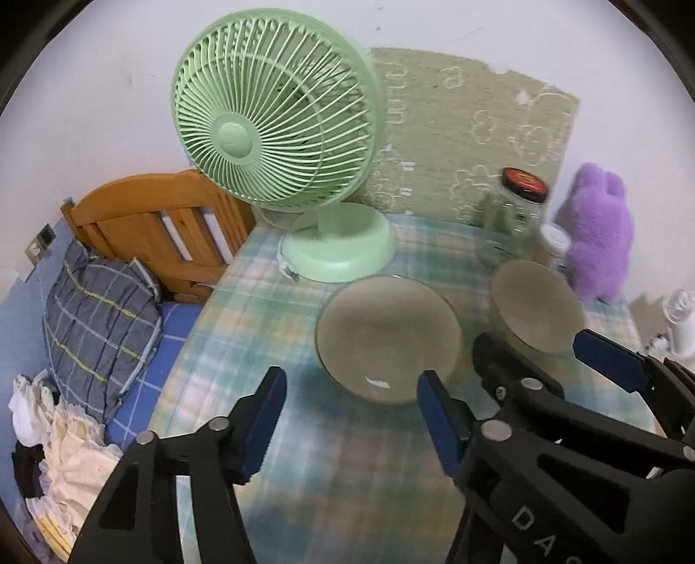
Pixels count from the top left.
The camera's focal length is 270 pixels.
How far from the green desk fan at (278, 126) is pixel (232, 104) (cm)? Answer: 4.4
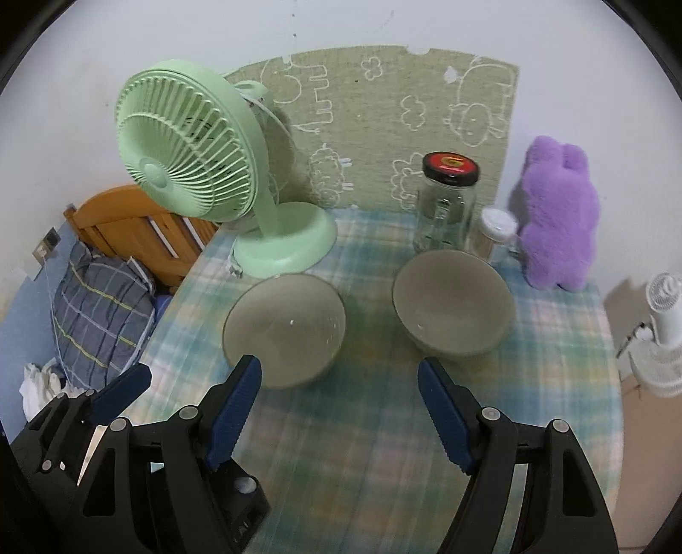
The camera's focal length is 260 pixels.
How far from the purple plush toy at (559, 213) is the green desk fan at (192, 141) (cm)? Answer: 41.3
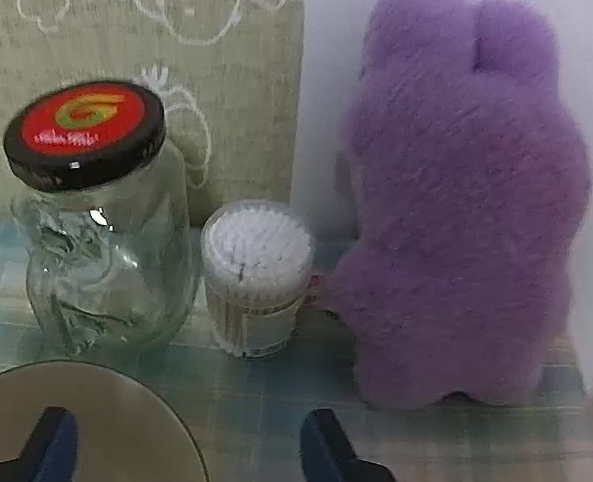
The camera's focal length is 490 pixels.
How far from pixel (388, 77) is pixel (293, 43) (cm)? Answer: 6.5
